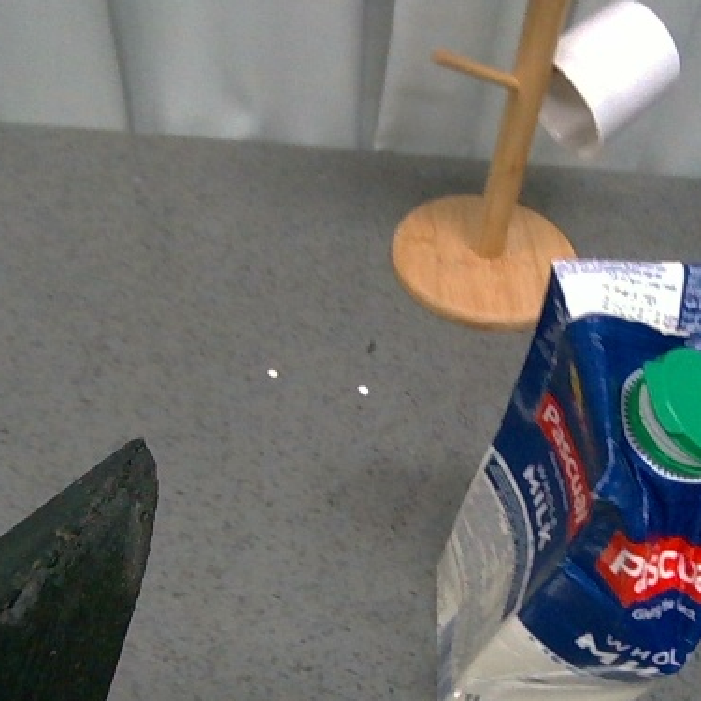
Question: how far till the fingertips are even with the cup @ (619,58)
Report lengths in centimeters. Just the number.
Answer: 35.7

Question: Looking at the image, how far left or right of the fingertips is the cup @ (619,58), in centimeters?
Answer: right: 11.8

